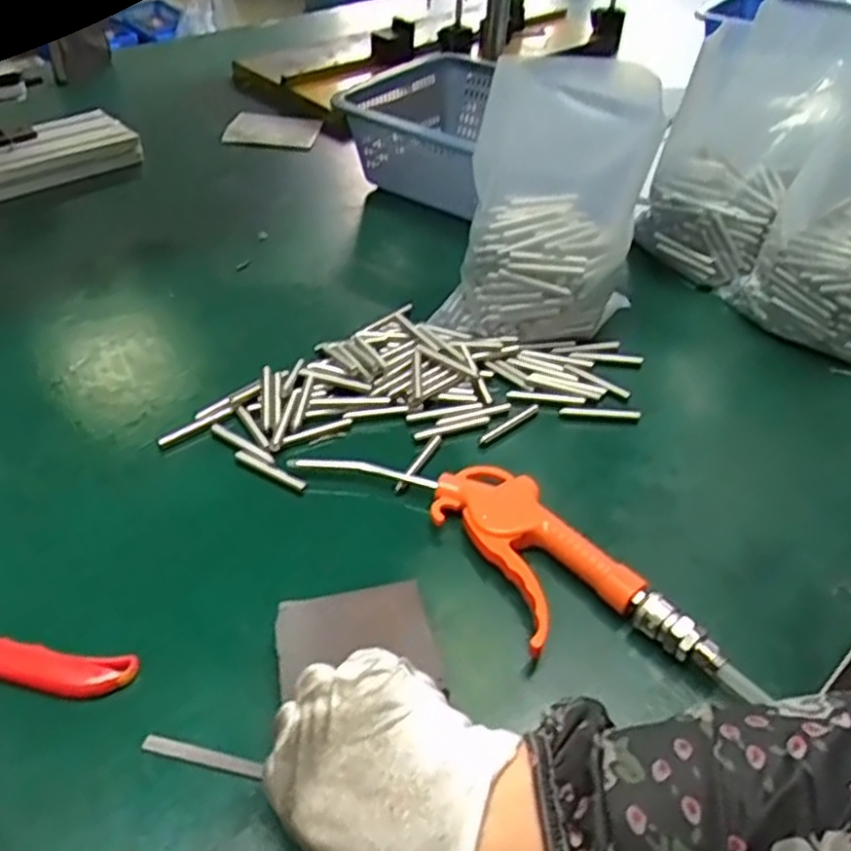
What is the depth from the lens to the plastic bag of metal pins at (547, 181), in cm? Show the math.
Edge pixels: (582, 57), (523, 340)
Actual size parallel to the image plane: about 22.1 cm
Apparent size = sqrt((582 - 523)^2 + (340 - 57)^2) = 289 px
Focal length: about 770 px
Depth = focal length * actual size / apparent size = 770 * 22.1 / 289 = 58.9 cm
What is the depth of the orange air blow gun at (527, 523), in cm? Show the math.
Edge pixels: (289, 461), (771, 701)
Actual size parallel to the image plane: about 31.7 cm
Apparent size = sqrt((771 - 289)^2 + (701 - 461)^2) = 538 px
Depth = focal length * actual size / apparent size = 770 * 31.7 / 538 = 45.4 cm
